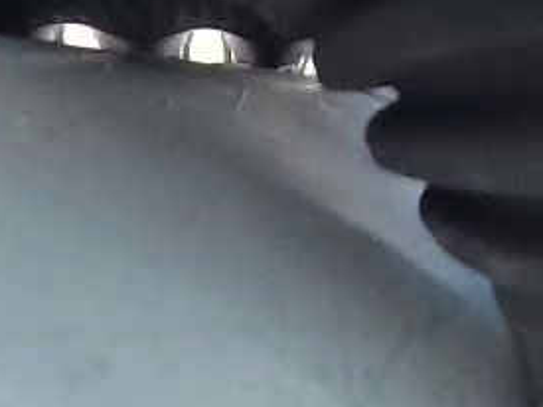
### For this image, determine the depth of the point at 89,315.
about 66 millimetres

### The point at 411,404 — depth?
about 75 millimetres

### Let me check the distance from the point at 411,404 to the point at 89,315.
about 42 millimetres

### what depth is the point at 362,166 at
about 85 millimetres

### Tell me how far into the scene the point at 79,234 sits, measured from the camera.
about 69 millimetres

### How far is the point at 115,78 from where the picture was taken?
about 81 millimetres

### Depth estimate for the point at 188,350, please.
about 68 millimetres

